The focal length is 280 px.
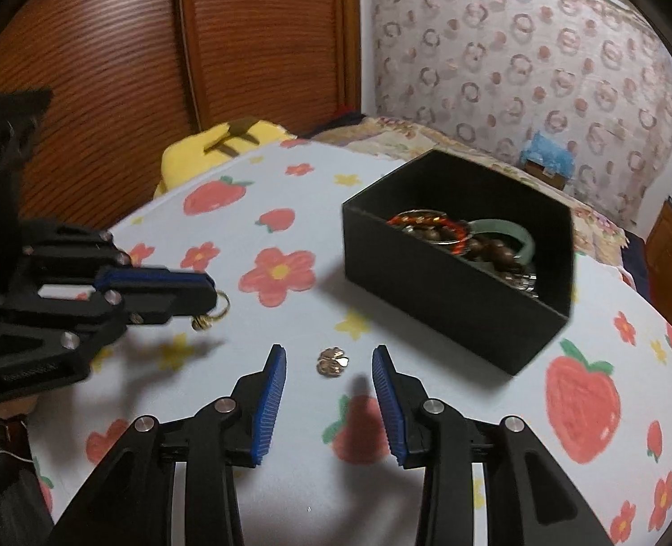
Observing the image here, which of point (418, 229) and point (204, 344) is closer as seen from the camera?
point (204, 344)

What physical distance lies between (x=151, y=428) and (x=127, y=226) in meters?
0.297

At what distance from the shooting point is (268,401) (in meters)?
0.083

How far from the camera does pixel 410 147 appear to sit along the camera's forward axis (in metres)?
1.070

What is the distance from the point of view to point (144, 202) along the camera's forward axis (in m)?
0.705

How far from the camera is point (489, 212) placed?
0.656 feet

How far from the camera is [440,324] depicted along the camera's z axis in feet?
0.479

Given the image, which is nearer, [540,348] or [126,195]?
[540,348]

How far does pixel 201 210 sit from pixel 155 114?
2.171 ft

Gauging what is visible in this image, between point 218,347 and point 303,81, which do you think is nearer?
point 218,347

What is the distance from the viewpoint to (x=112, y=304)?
81 mm

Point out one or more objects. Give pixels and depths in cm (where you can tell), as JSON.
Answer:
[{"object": "black box", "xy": [443, 306], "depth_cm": 13.6}, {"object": "gold clover charm", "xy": [331, 361], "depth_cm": 14.0}, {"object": "green bangle", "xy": [512, 232]}, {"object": "gold hoop earring", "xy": [211, 314]}, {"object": "yellow plush", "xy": [223, 140], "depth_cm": 58.8}]

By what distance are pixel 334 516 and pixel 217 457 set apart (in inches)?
2.93

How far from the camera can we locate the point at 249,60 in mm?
696

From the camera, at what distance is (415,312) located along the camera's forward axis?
0.155 m

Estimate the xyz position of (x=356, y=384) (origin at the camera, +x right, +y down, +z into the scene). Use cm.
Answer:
(1.1, 5.6, 13.3)

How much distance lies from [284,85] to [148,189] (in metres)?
0.622

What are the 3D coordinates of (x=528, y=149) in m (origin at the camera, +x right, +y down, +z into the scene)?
(1.286, -0.841, 1.377)
